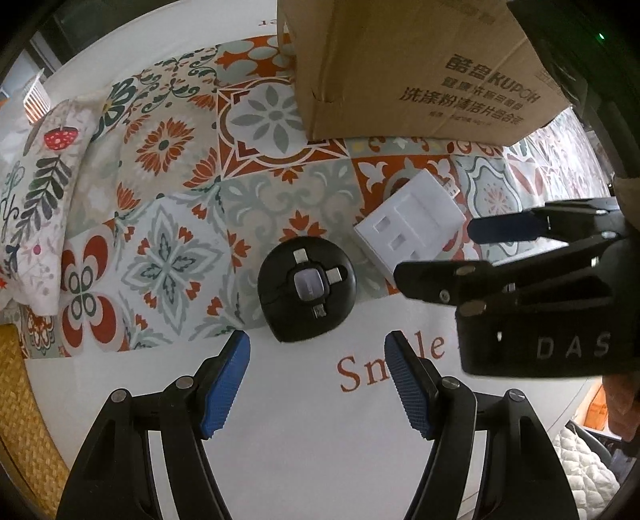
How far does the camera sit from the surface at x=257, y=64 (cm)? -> 16.3 cm
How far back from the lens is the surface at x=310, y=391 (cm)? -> 14.3 cm
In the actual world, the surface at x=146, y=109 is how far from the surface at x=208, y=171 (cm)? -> 11.4 cm
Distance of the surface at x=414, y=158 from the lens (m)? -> 0.168 m
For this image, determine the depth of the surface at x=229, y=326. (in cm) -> 14.1 cm
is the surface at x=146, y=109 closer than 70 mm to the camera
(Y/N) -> N
